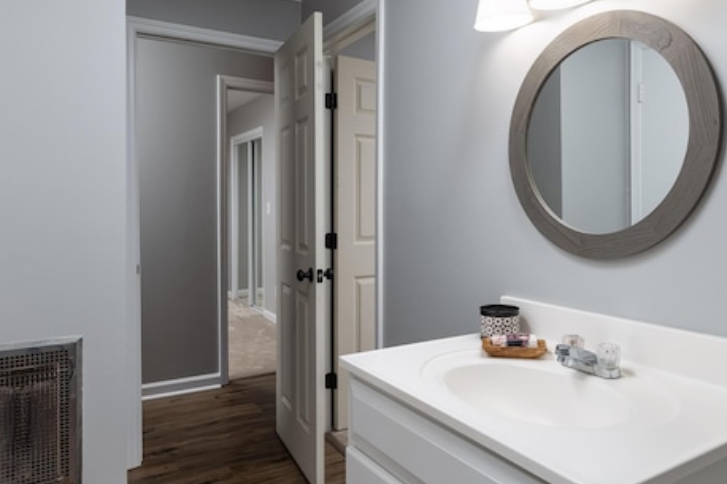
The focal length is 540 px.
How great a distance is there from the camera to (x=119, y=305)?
65.9 inches

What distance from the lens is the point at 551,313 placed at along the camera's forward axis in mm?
1420

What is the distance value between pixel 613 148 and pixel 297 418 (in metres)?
1.96

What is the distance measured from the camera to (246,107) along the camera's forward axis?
6.48m

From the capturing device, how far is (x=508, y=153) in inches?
61.4

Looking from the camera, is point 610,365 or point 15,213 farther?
point 15,213

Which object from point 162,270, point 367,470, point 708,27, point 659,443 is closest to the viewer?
point 659,443

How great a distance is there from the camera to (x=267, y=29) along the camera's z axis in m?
2.98

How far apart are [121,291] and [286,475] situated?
135cm

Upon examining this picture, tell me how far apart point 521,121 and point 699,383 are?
797mm

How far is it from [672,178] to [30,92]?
5.42 ft

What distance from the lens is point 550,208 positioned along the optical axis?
1424 millimetres

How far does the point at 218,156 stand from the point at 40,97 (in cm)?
236

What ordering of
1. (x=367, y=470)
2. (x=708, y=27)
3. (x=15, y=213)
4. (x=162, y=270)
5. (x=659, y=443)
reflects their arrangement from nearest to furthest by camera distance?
1. (x=659, y=443)
2. (x=708, y=27)
3. (x=367, y=470)
4. (x=15, y=213)
5. (x=162, y=270)

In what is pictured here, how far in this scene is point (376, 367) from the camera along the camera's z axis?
1249mm

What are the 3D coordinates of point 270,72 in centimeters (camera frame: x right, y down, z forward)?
(-69, -128, 410)

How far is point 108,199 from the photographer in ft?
5.40

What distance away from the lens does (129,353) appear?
275 cm

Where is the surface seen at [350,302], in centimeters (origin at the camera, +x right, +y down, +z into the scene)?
(-7, 33, 301)

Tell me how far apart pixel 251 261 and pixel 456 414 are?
6057 millimetres

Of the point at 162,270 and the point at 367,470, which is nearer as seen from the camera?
the point at 367,470

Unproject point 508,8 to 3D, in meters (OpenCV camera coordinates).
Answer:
(0.39, -0.63, 1.41)

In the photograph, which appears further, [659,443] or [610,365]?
[610,365]
